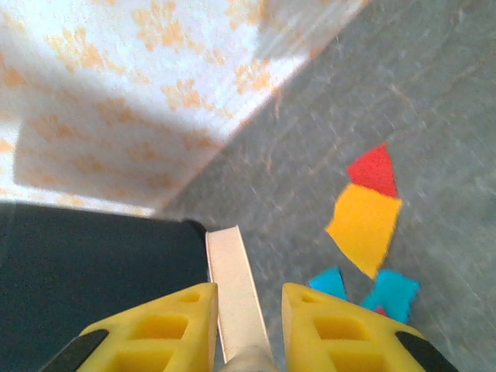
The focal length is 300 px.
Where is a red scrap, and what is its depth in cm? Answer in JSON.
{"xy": [373, 170], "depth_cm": 26.3}
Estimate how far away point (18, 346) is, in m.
0.278
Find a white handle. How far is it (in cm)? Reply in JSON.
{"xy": [232, 287], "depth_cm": 15.8}
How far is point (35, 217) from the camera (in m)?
0.334
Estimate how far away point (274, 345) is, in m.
0.313
